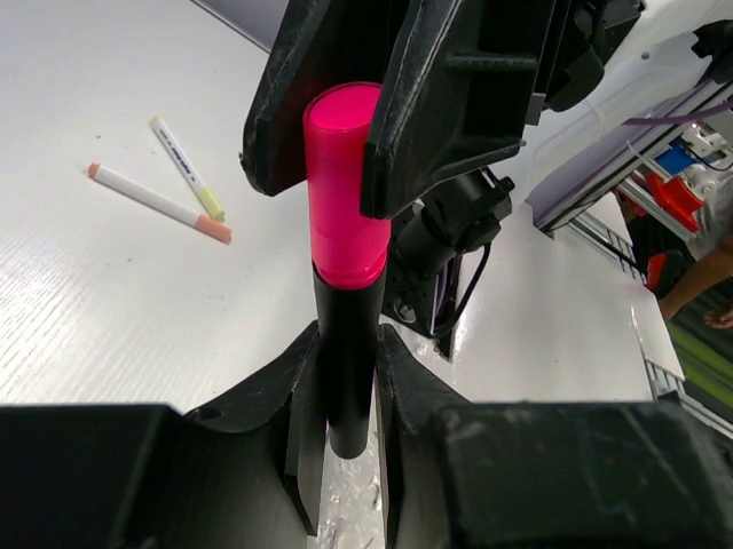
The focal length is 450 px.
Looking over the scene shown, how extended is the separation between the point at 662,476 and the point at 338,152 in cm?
6.1

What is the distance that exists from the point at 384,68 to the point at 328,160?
4.6cm

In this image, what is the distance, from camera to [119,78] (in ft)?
1.457

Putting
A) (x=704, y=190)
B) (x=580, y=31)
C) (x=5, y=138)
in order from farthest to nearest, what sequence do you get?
1. (x=704, y=190)
2. (x=5, y=138)
3. (x=580, y=31)

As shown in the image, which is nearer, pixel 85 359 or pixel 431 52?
pixel 431 52

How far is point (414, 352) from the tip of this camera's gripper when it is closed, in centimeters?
31.9

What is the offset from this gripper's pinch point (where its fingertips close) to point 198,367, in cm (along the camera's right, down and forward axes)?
(-12.1, 4.8, 18.1)

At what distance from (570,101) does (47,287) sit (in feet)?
1.144

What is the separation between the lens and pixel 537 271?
70.3 cm

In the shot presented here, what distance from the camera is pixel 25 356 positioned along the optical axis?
27.5 cm

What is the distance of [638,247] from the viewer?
3.426 ft

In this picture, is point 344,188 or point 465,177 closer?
point 344,188

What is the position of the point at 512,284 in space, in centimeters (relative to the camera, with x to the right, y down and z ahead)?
(20.4, 0.5, 64.0)

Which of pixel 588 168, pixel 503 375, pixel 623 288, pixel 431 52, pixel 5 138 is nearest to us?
pixel 431 52

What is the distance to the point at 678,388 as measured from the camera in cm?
68.8

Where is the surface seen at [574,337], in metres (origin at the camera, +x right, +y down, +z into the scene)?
(0.300, 0.083, 0.653)

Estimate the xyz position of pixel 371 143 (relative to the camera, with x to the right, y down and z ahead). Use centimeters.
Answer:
(0.0, -2.1, 6.9)

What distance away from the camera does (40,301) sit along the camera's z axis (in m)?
0.296

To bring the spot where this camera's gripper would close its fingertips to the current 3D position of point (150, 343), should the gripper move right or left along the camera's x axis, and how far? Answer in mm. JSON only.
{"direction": "left", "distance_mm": 152}

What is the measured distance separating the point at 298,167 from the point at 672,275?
98.6 cm

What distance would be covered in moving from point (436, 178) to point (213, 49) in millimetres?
571

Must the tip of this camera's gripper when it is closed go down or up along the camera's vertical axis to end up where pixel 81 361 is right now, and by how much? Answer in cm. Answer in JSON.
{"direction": "down", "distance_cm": 3.7}

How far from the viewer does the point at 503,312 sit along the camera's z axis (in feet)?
1.932

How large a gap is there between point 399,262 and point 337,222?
415mm

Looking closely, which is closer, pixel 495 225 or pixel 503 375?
pixel 495 225

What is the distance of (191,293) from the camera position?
360 millimetres

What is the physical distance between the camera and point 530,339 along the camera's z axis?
1.938 feet
